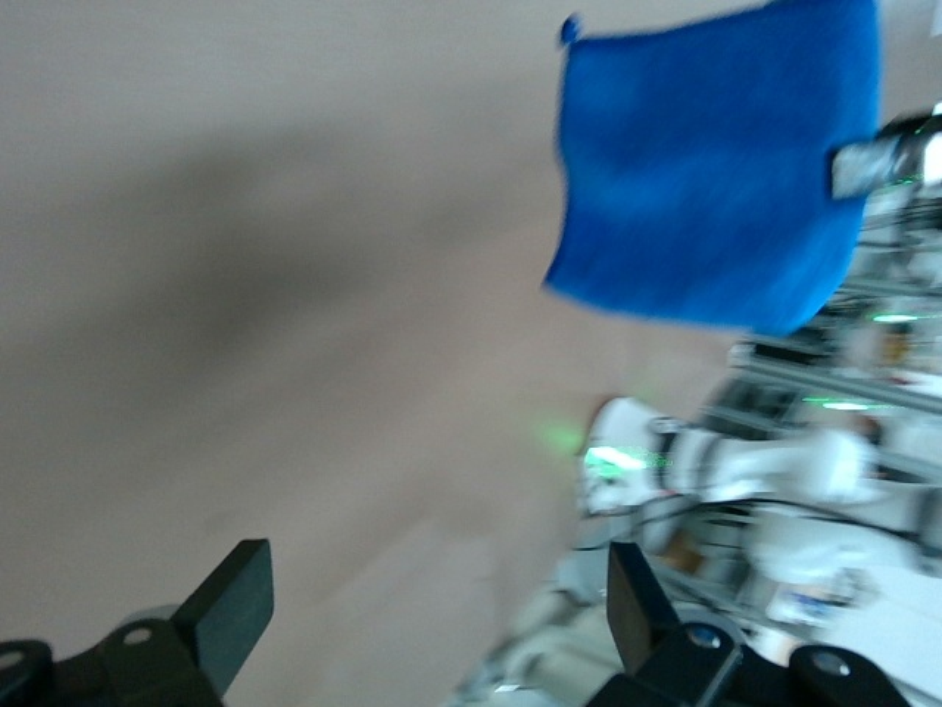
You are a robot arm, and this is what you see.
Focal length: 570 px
The side offset from the fingertips to the towel near x=701, y=131 works out to 13.2 cm to the right.
To be level with the towel near x=701, y=131, the gripper must still advance 15.7 cm.
The gripper's vertical error to the towel near x=701, y=131, expressed in its own frame, is 17.2 cm up.
